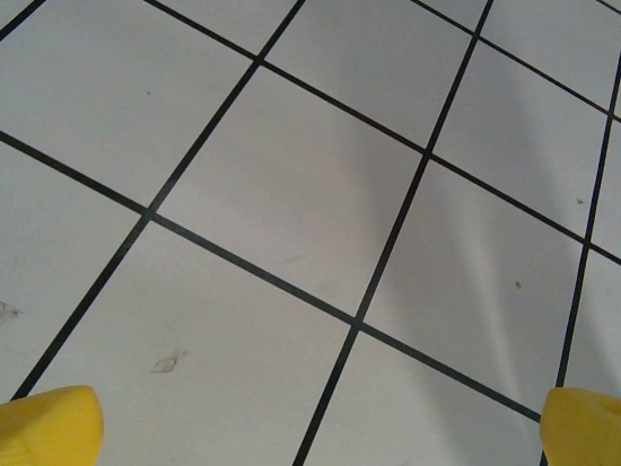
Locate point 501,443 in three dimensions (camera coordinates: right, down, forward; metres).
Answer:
(0.082, 0.090, 0.186)

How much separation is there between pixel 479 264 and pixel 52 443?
0.191m

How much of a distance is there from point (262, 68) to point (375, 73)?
0.204ft

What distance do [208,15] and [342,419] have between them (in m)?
0.207

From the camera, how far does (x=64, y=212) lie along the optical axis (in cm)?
18.0

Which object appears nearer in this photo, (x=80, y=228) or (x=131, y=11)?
(x=80, y=228)

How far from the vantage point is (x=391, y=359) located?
0.620 feet

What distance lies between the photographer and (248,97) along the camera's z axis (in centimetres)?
22.1

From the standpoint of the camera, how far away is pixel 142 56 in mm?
216

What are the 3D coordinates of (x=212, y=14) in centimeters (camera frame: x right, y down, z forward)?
(-5.1, -11.4, 23.5)

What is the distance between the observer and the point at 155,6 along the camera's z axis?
22.8cm

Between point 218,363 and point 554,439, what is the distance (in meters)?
0.120

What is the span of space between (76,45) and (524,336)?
0.250 m

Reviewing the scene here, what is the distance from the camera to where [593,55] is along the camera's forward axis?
298 mm

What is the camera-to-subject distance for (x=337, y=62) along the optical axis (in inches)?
9.56

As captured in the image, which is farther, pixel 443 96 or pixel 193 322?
pixel 443 96

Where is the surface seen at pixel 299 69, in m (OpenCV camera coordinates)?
(-0.006, -0.085, 0.235)

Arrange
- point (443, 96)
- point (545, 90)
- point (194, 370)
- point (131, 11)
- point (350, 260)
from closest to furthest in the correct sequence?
point (194, 370), point (350, 260), point (131, 11), point (443, 96), point (545, 90)

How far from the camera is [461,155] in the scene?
0.240m

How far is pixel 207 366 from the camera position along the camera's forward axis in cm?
17.1

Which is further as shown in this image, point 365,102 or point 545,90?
point 545,90

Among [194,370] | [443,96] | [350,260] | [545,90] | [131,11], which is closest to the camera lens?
[194,370]

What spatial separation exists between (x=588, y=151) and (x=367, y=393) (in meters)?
0.200
